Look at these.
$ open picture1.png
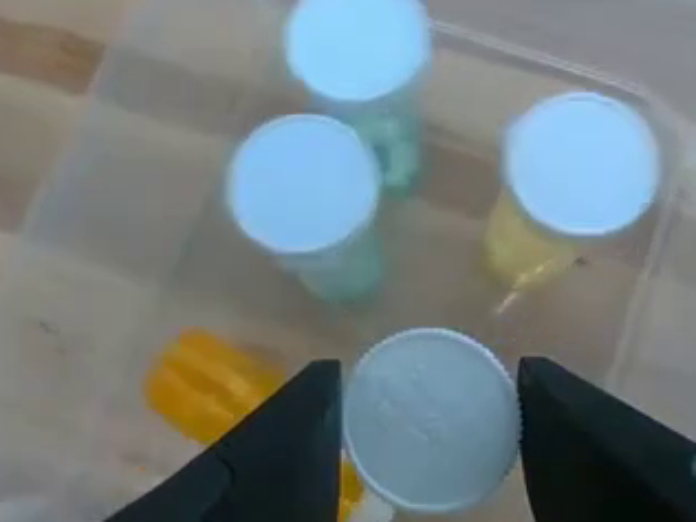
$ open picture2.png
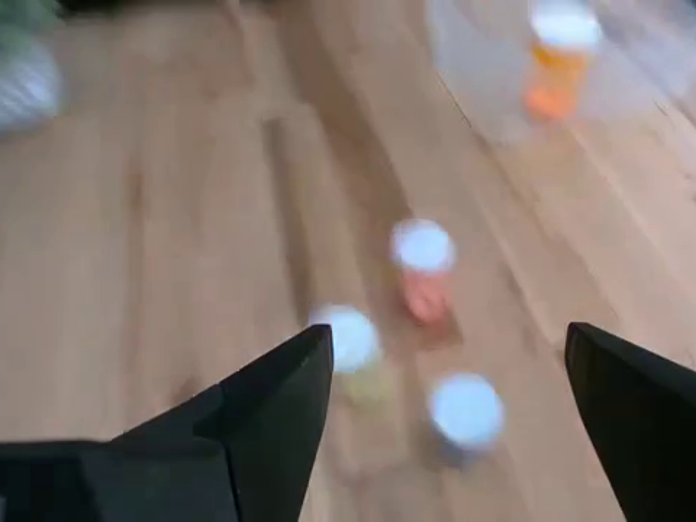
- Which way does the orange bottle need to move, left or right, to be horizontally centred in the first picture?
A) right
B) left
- A) right
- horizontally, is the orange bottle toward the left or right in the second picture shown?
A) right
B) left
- A) right
